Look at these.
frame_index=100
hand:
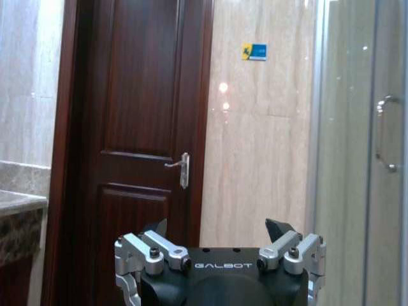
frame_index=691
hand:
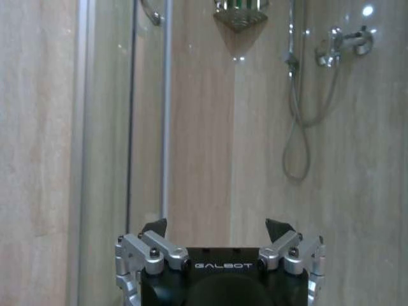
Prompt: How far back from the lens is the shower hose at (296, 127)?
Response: ~103.3 centimetres

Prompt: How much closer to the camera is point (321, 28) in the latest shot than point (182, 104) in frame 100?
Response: 22.9 centimetres

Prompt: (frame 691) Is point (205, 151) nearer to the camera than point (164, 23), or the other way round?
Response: point (164, 23)

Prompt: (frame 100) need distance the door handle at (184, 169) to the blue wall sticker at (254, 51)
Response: ~60.1 centimetres

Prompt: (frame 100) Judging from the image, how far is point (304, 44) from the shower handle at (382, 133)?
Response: ~59.8 centimetres

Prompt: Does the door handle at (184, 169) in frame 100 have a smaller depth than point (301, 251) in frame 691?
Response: no

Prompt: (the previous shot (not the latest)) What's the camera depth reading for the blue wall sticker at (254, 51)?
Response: ~108.4 centimetres

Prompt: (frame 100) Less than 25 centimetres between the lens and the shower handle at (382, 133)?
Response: no

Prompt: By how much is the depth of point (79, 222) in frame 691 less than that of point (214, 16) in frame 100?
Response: 43.5 centimetres

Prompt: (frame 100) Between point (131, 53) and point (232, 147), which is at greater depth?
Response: point (131, 53)

